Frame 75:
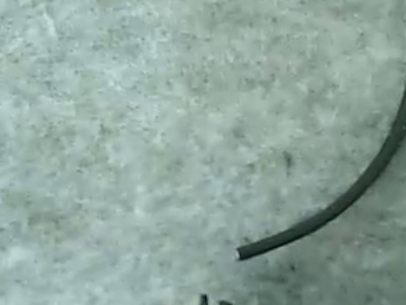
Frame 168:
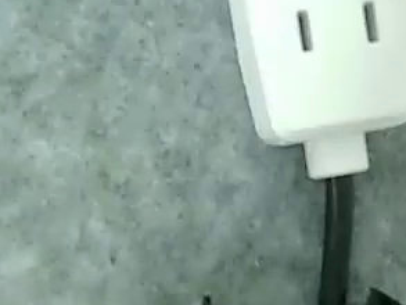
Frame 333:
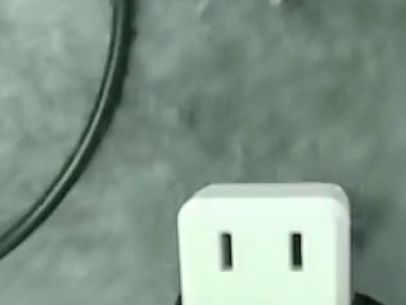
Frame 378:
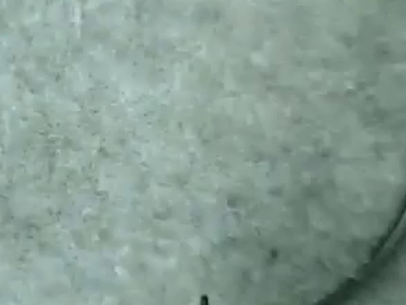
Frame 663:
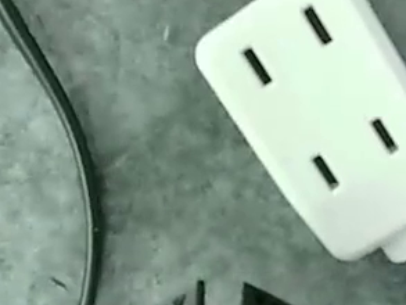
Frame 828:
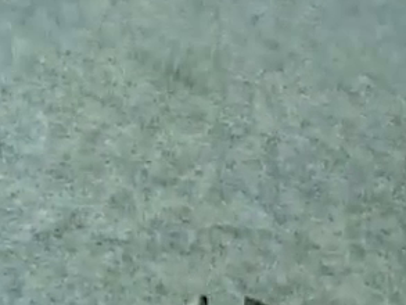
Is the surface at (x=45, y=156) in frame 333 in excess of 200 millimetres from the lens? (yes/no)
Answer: no
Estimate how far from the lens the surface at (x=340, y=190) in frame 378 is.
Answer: about 169 millimetres
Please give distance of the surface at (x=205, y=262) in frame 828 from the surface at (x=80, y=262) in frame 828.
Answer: about 44 millimetres
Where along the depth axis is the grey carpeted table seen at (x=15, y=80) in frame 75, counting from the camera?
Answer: about 184 millimetres
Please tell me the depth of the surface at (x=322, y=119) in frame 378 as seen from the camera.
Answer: about 171 millimetres
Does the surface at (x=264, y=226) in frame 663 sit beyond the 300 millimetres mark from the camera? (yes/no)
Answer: no
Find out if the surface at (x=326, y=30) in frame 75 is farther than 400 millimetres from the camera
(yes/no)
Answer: no
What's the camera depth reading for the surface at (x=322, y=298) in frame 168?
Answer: about 114 millimetres
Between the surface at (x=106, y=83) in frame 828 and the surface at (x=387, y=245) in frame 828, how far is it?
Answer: about 140 millimetres
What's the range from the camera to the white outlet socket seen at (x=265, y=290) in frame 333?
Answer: about 106 millimetres
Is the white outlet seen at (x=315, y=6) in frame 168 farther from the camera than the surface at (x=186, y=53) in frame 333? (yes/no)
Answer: no
